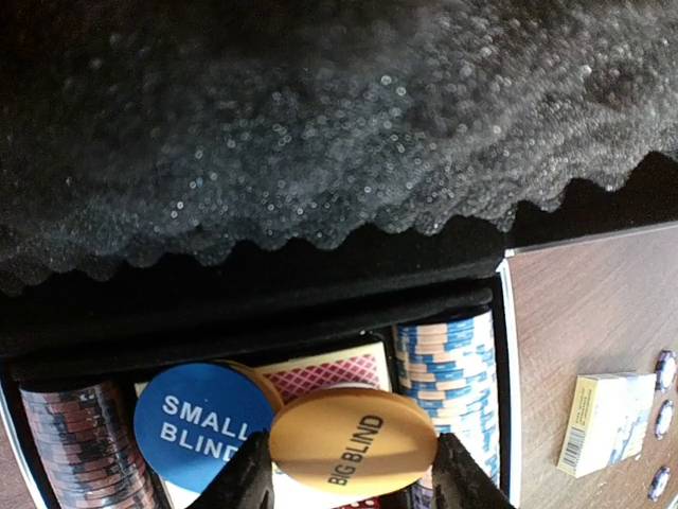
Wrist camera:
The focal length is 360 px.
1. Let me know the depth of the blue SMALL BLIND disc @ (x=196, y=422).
3.8 in
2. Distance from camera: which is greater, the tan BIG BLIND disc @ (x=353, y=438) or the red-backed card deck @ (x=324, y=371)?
the red-backed card deck
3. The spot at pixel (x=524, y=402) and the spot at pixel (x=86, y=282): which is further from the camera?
the spot at pixel (x=524, y=402)
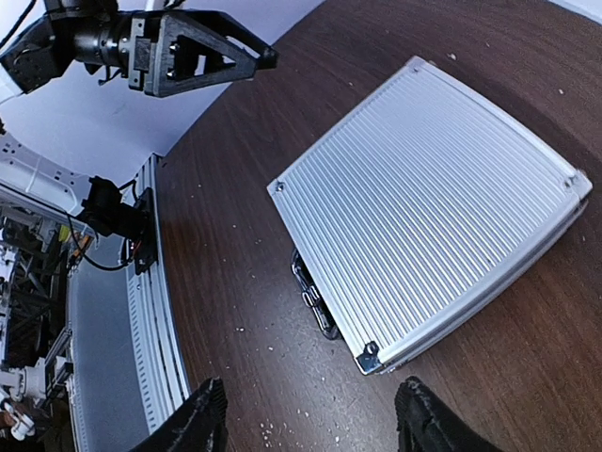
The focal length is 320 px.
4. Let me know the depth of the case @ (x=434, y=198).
8.7 in
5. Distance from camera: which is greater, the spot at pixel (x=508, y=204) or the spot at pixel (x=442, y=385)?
the spot at pixel (x=442, y=385)
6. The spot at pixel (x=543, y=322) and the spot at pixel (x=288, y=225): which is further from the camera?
the spot at pixel (x=288, y=225)
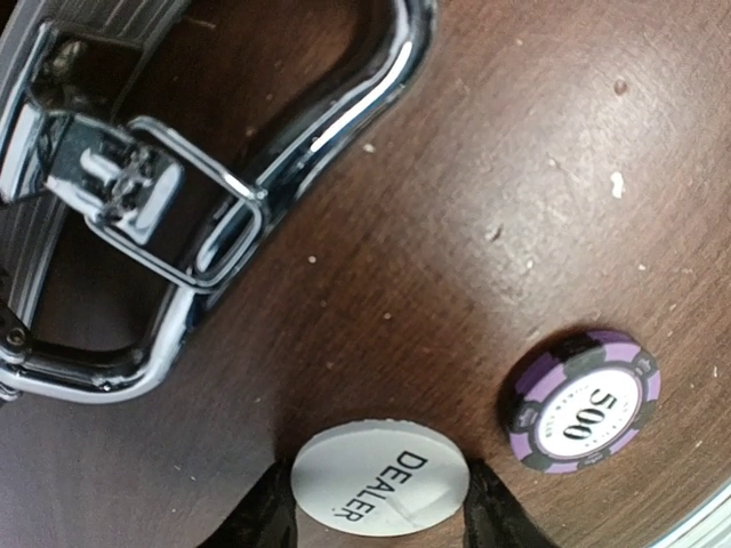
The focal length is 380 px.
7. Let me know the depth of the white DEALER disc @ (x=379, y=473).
3.3 in
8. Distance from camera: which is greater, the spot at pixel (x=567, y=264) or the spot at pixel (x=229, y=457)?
the spot at pixel (x=229, y=457)
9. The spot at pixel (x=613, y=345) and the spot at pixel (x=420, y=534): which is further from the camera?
the spot at pixel (x=420, y=534)
